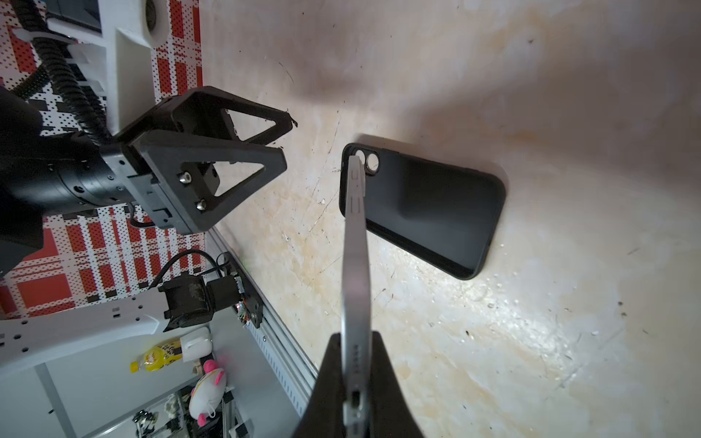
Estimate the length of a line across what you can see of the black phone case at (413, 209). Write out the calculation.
True span ≈ 7.4 cm
Edge pixels: (403, 249), (427, 160)
Apparent span = √((427 − 403)² + (249 − 160)²) = 92 px
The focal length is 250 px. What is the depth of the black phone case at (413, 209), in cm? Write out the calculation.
Depth = focal length × true span ÷ apparent span = 250 × 7.4 ÷ 92 = 20.1 cm
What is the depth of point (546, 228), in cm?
14.6
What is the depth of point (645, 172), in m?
0.115
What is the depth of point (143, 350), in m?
0.793
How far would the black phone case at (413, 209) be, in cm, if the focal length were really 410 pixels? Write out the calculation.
Depth = focal length × true span ÷ apparent span = 410 × 7.4 ÷ 92 = 33.0 cm
